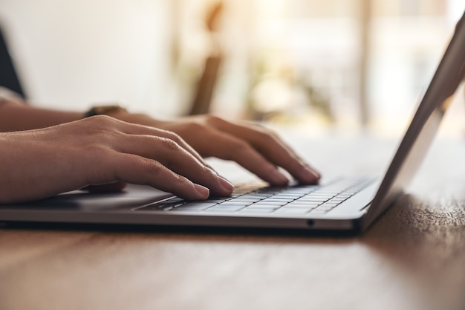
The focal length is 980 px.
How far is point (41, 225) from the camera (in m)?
0.58
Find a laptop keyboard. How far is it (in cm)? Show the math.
Pixel: (272, 198)
Endpoints: (136, 210), (370, 183)
Span in pixels = √((370 - 136)² + (210 - 183)²) = 236 px
Real span ≈ 15.0 cm
Depth = focal length × real span / span in pixels = 980 × 15.0 / 236 = 62.3 cm
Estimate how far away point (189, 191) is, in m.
0.61
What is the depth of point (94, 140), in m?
0.61
